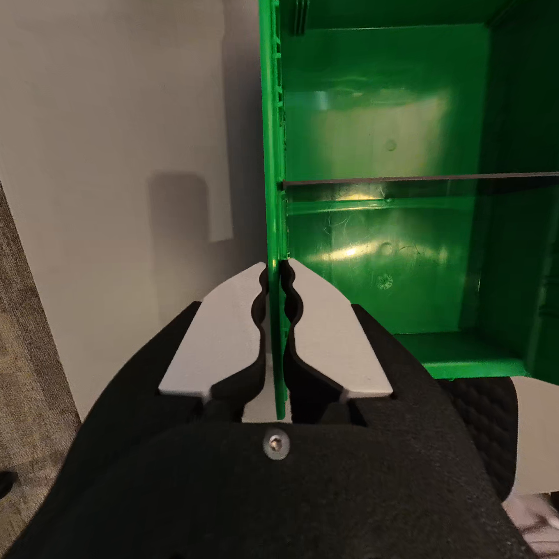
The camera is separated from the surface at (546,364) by 0.177 metres.
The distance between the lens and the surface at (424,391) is 0.064 metres.
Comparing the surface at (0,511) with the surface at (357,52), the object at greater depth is the surface at (0,511).
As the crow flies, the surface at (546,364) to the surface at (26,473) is 1.893 metres.
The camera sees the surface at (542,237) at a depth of 0.174 metres.
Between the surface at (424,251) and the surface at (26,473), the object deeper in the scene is the surface at (26,473).
